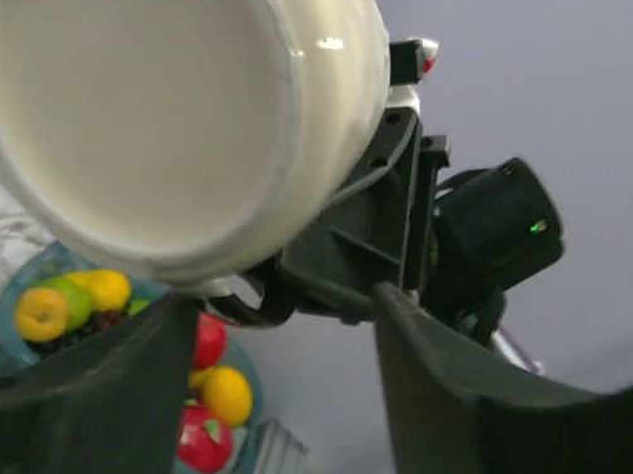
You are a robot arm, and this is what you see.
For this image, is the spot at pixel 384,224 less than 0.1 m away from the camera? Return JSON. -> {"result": false}
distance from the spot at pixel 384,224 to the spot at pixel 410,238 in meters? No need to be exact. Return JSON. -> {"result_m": 0.02}
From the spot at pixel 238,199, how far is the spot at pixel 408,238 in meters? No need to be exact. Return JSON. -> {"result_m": 0.14}
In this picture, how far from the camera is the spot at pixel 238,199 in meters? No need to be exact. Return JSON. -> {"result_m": 0.11}
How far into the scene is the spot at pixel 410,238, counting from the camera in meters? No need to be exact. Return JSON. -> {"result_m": 0.23}
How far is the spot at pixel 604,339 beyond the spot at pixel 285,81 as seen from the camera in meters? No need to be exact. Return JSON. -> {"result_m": 0.62}
